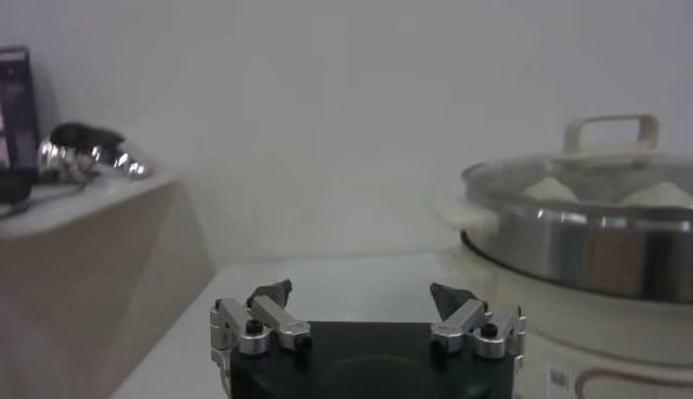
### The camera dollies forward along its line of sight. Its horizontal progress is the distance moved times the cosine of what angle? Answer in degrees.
15°

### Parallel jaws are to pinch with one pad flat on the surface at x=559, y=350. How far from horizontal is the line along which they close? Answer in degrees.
1°

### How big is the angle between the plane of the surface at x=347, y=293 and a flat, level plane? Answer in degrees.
0°

